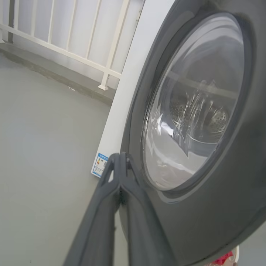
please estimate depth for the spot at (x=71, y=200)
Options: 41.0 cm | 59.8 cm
59.8 cm

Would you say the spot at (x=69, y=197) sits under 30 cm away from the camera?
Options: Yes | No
No

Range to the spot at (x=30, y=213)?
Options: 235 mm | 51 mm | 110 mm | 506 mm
506 mm

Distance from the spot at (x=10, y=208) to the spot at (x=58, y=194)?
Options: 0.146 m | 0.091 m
0.146 m

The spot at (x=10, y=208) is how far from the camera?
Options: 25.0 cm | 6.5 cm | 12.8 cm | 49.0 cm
49.0 cm

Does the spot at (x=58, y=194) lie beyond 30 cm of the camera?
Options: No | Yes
Yes

